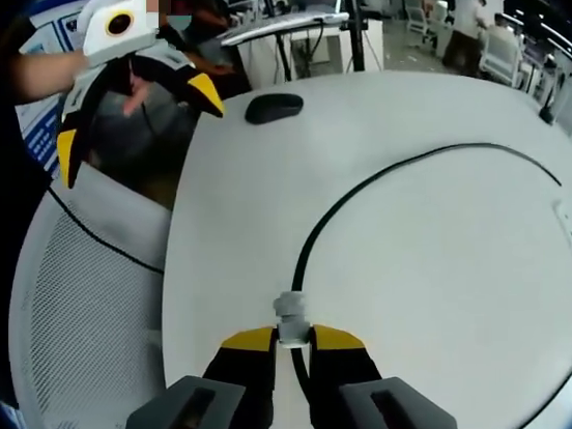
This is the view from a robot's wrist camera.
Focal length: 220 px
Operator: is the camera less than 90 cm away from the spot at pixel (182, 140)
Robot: Yes.
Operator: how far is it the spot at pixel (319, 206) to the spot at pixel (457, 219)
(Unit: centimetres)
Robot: 16.0 cm.
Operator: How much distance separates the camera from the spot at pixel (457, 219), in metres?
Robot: 0.189 m.
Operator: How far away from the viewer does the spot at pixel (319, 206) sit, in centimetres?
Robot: 23.2 cm.
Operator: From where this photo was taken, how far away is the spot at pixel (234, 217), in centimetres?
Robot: 24.5 cm.
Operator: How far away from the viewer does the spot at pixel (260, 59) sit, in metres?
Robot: 1.380 m.
